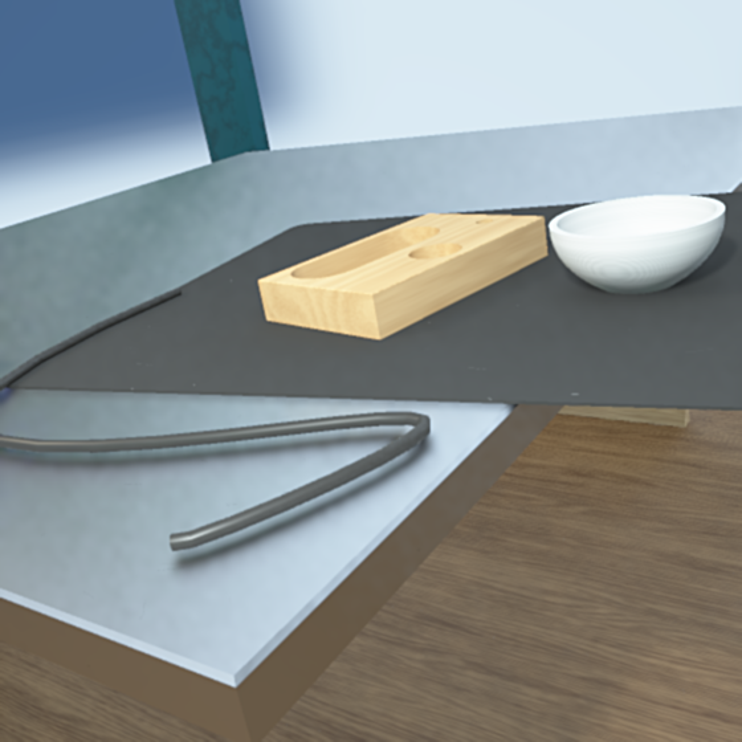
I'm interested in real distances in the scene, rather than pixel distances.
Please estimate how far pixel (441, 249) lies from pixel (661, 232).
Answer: Approximately 160mm.
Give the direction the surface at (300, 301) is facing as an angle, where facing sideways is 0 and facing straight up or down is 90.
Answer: Approximately 0 degrees.
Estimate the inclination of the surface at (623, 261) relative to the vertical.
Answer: Approximately 19 degrees.
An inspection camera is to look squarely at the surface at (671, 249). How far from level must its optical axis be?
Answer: Approximately 13 degrees.
